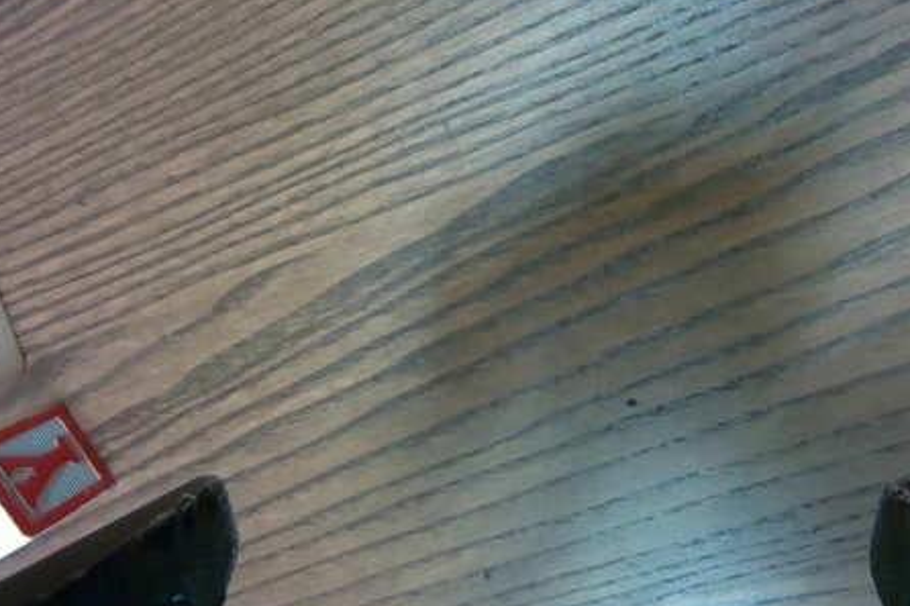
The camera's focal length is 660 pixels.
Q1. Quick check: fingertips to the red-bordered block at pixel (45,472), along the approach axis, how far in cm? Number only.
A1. 7.0

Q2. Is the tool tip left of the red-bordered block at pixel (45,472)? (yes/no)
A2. No.

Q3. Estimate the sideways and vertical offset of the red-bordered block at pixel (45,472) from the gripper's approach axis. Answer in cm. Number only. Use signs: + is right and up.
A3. -14.1, -5.5

